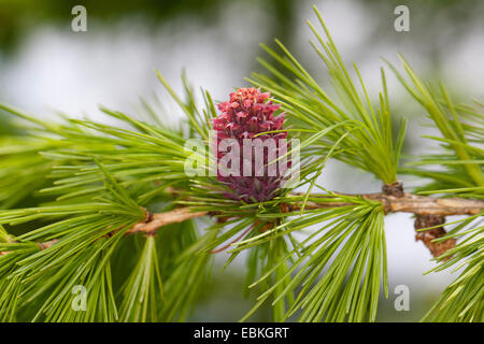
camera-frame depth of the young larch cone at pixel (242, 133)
About 0.144 meters
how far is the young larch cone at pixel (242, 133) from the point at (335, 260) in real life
About 0.035 meters
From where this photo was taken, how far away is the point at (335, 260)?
About 0.152 meters
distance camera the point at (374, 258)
About 0.151 meters
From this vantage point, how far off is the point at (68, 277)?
About 0.157 meters
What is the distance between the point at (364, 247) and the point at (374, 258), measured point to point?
About 0.003 meters
